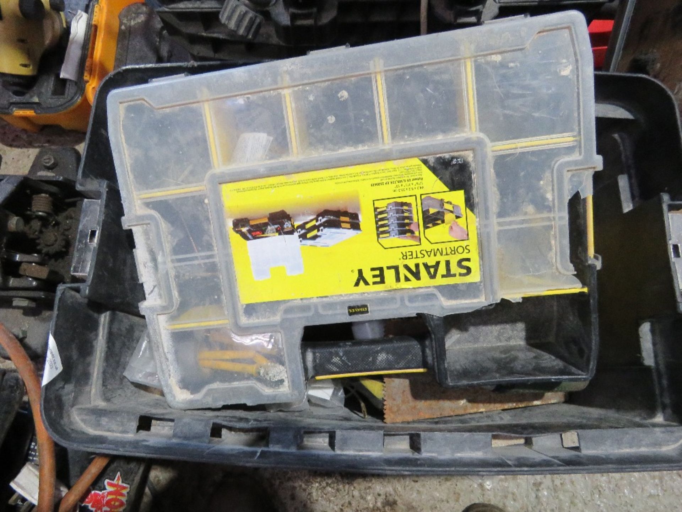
- The toolbox lid seen at (350, 192), the white paper sticker seen at (52, 361): bigger?
- the toolbox lid
- So how long's the yellow label on organizer? (Unit: inches)
- 8.7 inches
- What's the range from the camera to the white paper sticker seen at (52, 361)? (Unit: inches)
- 18.4 inches
